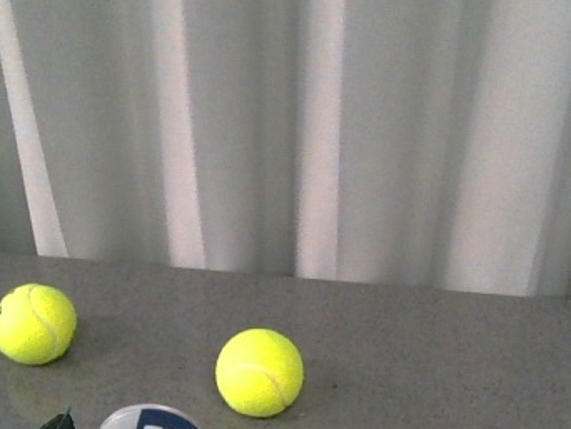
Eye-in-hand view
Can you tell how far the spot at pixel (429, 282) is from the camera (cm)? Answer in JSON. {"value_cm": 69.9}
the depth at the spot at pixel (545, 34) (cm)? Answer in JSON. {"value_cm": 57.3}
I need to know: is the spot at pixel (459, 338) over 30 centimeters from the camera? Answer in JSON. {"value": true}
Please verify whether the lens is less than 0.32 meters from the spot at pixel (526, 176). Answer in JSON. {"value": false}
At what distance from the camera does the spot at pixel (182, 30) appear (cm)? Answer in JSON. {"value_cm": 60.7}
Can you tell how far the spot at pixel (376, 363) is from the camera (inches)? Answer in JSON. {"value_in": 22.4}
